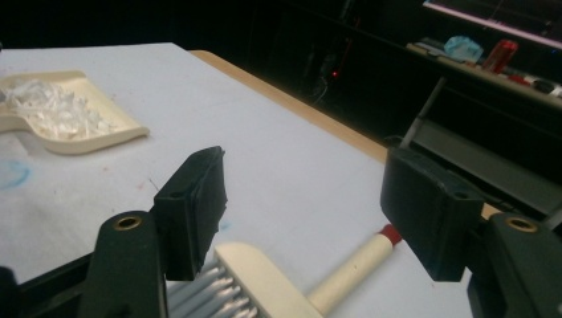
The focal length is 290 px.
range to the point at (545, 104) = 0.879 metres
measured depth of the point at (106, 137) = 0.313 metres
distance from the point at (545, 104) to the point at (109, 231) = 1.194 metres
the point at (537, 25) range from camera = 1.188 metres
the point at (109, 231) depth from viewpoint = 0.063 metres
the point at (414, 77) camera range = 1.564 metres
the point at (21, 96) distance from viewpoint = 0.314 metres
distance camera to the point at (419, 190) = 0.080 metres
